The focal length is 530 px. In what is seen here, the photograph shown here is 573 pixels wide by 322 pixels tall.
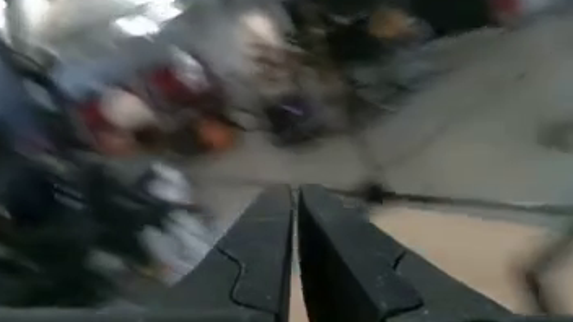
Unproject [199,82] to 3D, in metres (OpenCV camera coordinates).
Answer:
(-0.764, -0.691, 4.513)

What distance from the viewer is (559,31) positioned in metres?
3.964

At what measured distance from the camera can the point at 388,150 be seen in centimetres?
375.9

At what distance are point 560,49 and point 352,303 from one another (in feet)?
14.529

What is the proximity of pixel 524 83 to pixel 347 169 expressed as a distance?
1455 millimetres

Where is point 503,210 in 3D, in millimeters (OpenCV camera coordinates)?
(980, 219, 2492)

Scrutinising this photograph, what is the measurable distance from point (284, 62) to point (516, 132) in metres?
1.997

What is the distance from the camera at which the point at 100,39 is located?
4.225m

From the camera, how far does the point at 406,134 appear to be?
154.08 inches

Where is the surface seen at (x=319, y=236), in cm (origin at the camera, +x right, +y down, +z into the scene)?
(0.5, 1.2, 8.4)

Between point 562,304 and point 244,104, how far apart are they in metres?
4.320

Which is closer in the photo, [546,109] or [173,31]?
[546,109]

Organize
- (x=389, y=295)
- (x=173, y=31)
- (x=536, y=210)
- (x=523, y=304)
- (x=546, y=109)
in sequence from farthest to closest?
(x=173, y=31)
(x=546, y=109)
(x=536, y=210)
(x=523, y=304)
(x=389, y=295)

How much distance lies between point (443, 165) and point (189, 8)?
7.938 ft

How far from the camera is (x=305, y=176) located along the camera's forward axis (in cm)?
388.6

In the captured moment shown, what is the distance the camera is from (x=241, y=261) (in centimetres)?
7.2

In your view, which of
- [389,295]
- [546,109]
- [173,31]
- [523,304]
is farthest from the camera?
[173,31]

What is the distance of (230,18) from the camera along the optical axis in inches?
172.39

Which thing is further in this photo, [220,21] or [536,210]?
[220,21]

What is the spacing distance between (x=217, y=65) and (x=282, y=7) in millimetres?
751

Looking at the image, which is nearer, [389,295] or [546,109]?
[389,295]

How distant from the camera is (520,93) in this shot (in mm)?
3714

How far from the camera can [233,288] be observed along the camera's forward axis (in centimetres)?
6.4
